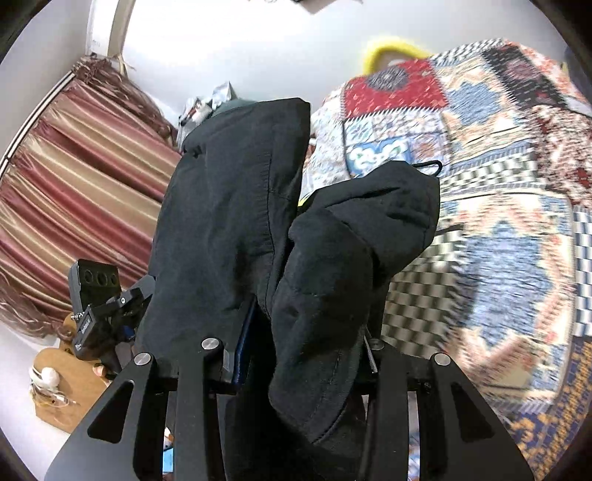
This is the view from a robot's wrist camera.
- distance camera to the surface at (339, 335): 7.3 centimetres.
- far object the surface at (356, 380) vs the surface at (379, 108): The surface at (379, 108).
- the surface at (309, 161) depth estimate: 48.0 centimetres.
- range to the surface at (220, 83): 129.0 centimetres.
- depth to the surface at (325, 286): 7.8 centimetres.
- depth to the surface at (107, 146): 120.2 centimetres.
